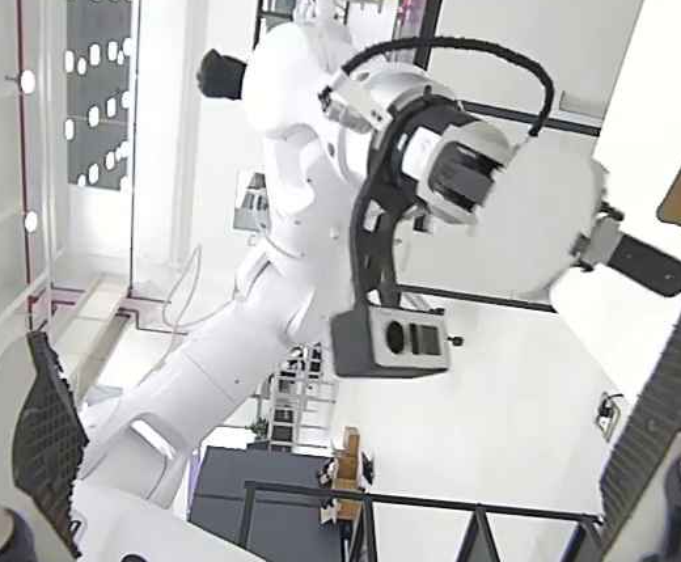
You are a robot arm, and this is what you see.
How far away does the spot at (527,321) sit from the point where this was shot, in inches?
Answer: ~101.4 inches
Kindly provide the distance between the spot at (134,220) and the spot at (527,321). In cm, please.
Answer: ~540.2 centimetres
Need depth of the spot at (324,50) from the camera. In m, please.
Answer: ~0.382 metres
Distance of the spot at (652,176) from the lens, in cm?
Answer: ~67.5 centimetres
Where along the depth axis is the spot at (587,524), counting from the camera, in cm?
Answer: ~176.4 centimetres
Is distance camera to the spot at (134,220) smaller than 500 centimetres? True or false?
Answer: False
